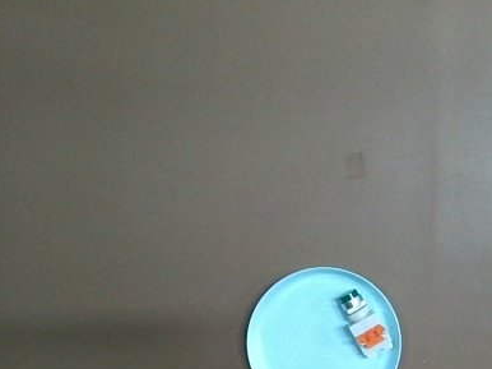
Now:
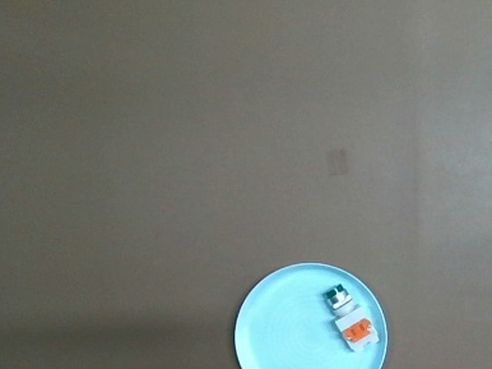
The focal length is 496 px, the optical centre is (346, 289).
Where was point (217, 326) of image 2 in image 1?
[228, 329]
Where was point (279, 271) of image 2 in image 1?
[293, 274]
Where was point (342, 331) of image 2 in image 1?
[356, 337]
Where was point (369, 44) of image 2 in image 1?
[389, 47]
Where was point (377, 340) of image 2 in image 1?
[391, 346]
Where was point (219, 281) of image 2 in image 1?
[232, 283]
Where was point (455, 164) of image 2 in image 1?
[474, 170]
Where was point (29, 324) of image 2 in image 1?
[38, 323]
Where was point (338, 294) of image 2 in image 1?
[352, 299]
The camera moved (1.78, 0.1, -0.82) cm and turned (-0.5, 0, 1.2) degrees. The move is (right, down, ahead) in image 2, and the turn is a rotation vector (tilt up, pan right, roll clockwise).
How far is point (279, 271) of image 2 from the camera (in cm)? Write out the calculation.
Match in image 1: (293, 274)
Lens distortion: small
Corrected for the turn = (293, 274) rotated by (0.5, 0, -1.2) degrees = (293, 271)
Parallax in x = 293 - 279 = 14 px
Pixels from centre = 293 - 346 = -53 px
Depth = (focal length * move right - pixels from centre * move ahead) / parallax = (496 * 1.78 - (-53) * (-0.82)) / 14 = (882.88 - 43.46) / 14 = 839.42 / 14 = 60.0 cm
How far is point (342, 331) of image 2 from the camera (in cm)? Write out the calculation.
Match in image 1: (356, 337)
Lens distortion: small
Corrected for the turn = (356, 337) rotated by (0.5, 0, -1.2) degrees = (357, 332)
Parallax in x = 357 - 342 = 15 px
Pixels from centre = 357 - 346 = 11 px
Depth = (focal length * move right - pixels from centre * move ahead) / parallax = (496 * 1.78 - 11 * (-0.82)) / 15 = (882.88 - (-9.02)) / 15 = 891.9 / 15 = 59.5 cm
